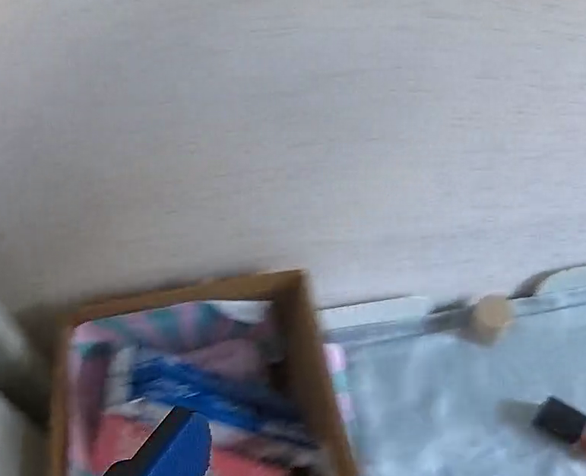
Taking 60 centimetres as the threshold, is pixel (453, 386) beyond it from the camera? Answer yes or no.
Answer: No
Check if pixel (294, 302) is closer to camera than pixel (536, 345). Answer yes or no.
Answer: Yes
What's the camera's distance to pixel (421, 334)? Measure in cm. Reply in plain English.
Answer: It's roughly 38.8 centimetres from the lens.
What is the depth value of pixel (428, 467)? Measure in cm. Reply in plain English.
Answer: Looks like 31.3 centimetres.
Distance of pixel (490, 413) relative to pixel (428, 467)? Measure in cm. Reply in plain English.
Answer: I'd say 7.2 centimetres.
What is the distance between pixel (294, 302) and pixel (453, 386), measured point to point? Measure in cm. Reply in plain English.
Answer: Roughly 16.0 centimetres in a straight line.
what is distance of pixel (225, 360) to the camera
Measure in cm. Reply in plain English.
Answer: Around 32.2 centimetres.
